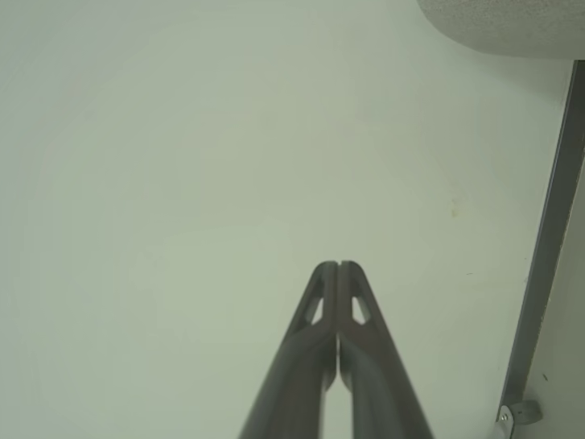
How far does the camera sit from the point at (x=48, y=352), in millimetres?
approximately 668 millimetres
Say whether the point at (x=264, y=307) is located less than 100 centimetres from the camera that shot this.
yes
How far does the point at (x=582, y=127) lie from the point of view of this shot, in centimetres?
approximately 55.6 centimetres
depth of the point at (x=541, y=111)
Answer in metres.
approximately 0.549 metres
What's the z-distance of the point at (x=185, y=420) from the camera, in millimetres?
approximately 753 millimetres
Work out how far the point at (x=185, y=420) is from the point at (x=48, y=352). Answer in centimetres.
approximately 26.2 centimetres
